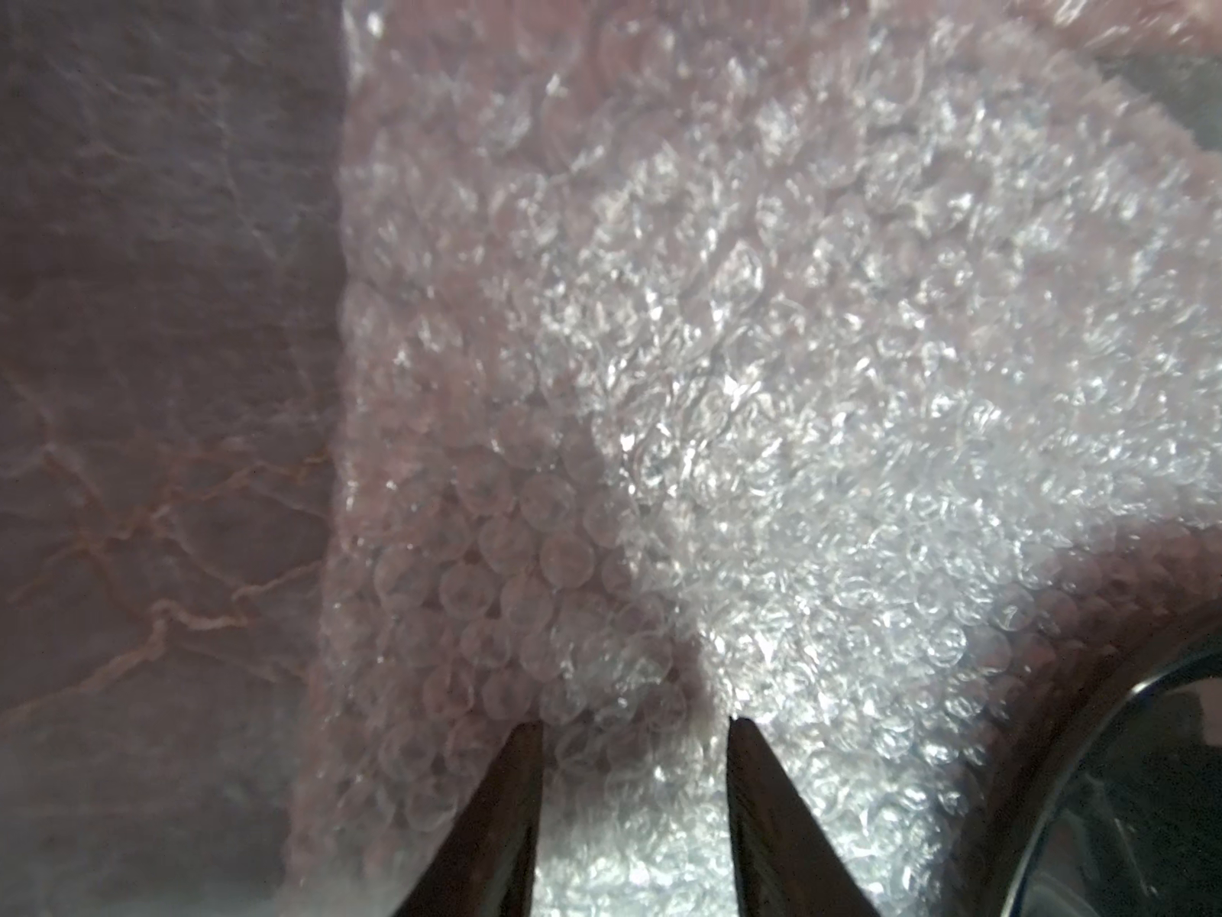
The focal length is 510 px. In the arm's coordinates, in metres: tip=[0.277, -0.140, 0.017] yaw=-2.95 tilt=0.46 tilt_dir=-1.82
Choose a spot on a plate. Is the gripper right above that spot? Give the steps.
Plate: pixel (1175, 754)
Spot straight below the gripper: (628, 722)
Offset right in the picture ≈ 0.135 m
Offset up in the picture ≈ -0.020 m
Picture right, in the arm's axes = (cos(yaw), sin(yaw)) = (cos(-2.95), sin(-2.95)) = (-0.982, -0.190)
Picture up, in the arm's axes = (-sin(yaw), cos(yaw)) = (0.190, -0.982)
Move = offset right · picture right + offset up · picture up = 0.135 · (-0.982, -0.190) + (-0.020) · (0.190, -0.982) = (-0.136, -0.006) m
New position = tip + move = (0.277, -0.140) + (-0.136, -0.006) = (0.141, -0.146) m
Distance to move = √((-0.136)² + (-0.006)²) = 0.136 m
Lined up (within 0.02 m)? 0.136 ≥ 0.02, so no
